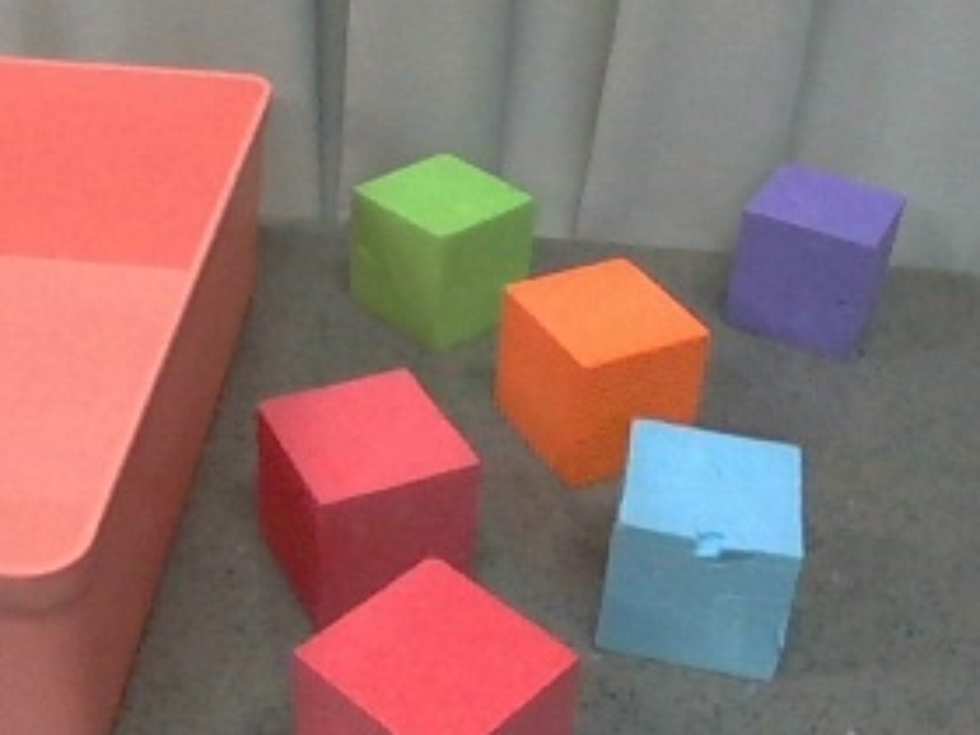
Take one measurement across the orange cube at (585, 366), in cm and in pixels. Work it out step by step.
Physical size ≈ 8.3 cm
Edges: (514, 426), (670, 296)
Apparent size = √((670 - 514)² + (426 - 296)²) = 203 px
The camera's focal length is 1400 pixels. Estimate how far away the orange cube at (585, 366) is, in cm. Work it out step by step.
Depth = focal length · physical size / apparent size = 1400 · 8.3 / 203 = 57.2 cm
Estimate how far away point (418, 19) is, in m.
0.668
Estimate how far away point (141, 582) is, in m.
0.457
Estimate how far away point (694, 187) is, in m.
0.711
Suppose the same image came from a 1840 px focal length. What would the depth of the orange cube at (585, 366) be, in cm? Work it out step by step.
Depth = focal length · physical size / apparent size = 1840 · 8.3 / 203 = 75.2 cm
